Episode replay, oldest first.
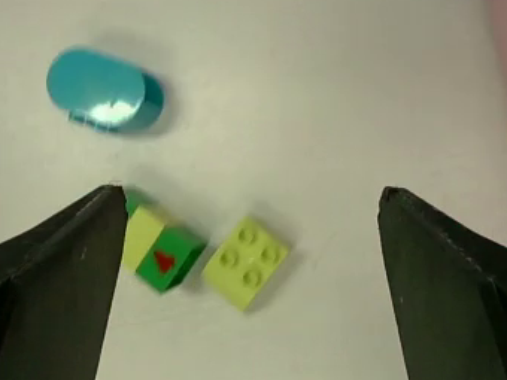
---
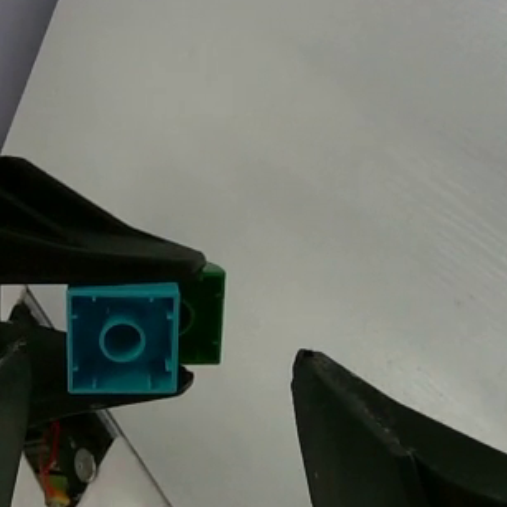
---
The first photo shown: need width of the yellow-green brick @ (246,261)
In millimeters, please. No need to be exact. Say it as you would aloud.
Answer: Forty-four millimetres
